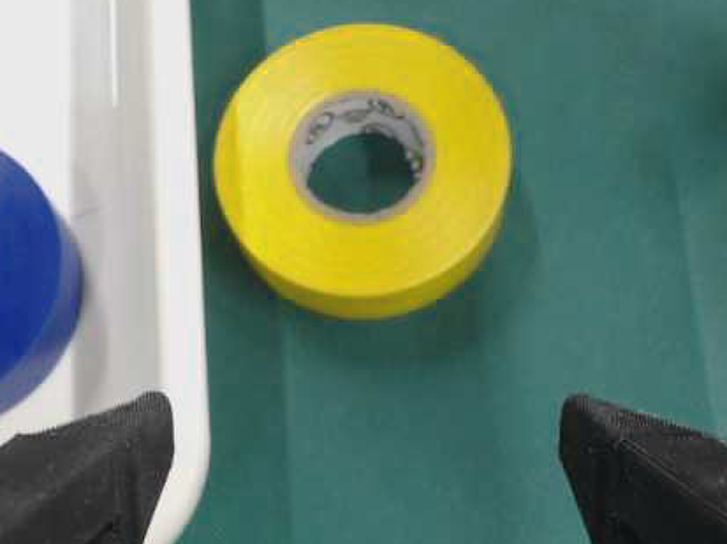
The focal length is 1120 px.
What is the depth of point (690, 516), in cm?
11.5
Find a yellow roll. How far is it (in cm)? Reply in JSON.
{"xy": [345, 80], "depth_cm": 28.2}
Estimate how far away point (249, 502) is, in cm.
27.3
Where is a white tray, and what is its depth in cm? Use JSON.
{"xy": [57, 62], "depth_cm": 30.8}
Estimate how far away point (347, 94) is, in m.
0.282
